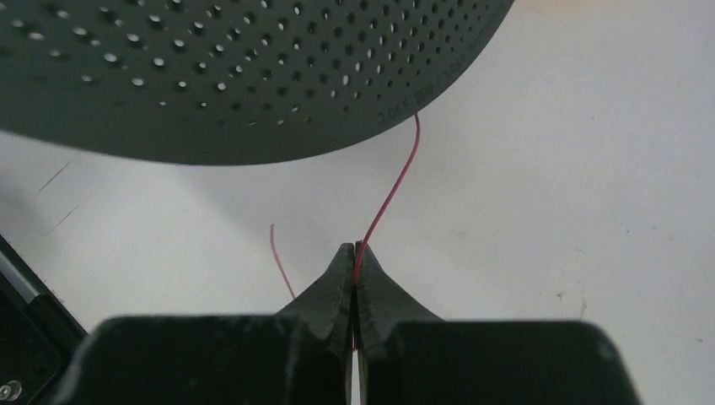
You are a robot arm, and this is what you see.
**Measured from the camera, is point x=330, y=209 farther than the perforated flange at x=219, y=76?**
Yes.

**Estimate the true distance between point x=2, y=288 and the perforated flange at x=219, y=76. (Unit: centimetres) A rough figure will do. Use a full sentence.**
The 3D distance between point x=2, y=288 and the perforated flange at x=219, y=76 comes to 31 cm.

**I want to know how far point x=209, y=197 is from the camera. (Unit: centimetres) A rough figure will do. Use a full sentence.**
From the lens, point x=209, y=197 is about 30 cm away.

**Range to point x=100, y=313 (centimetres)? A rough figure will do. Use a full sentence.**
The depth of point x=100, y=313 is 28 cm.

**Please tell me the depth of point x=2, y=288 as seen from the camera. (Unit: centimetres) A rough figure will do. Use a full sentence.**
The range from the camera to point x=2, y=288 is 29 cm.

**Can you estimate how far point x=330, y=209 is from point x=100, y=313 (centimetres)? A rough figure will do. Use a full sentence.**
Point x=330, y=209 lies at a distance from point x=100, y=313 of about 19 cm.

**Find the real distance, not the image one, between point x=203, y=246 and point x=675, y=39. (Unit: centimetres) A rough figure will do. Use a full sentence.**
A straight line from point x=203, y=246 to point x=675, y=39 would be 43 cm long.

